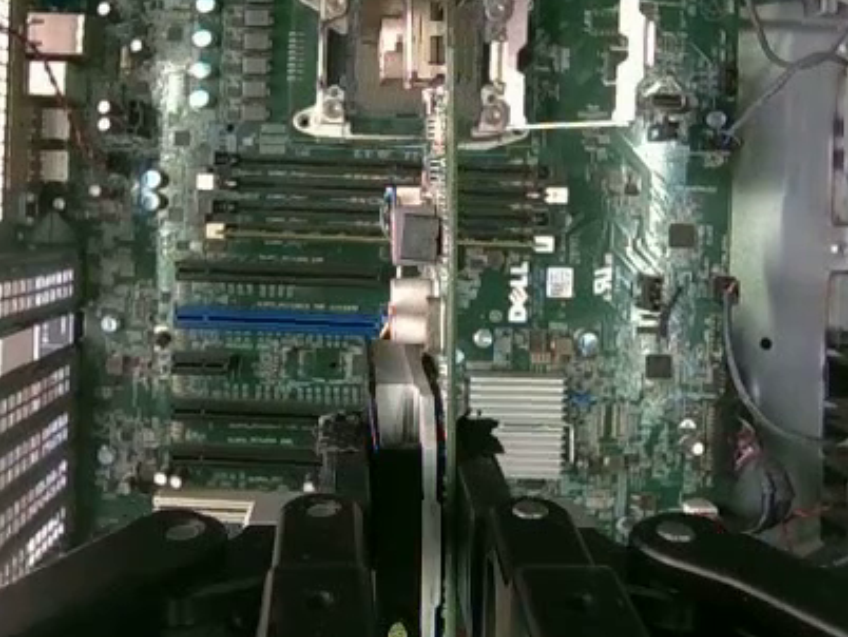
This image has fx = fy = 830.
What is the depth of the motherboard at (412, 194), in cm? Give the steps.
Physical size: about 29.5 cm
Edge pixels: (55, 194), (728, 194)
Apparent size = 728 - 55 = 673 px
Depth = focal length * physical size / apparent size = 830 * 29.5 / 673 = 36.4 cm
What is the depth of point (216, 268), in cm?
36.4
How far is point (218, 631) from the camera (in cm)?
9.6
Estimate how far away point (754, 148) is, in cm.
37.6
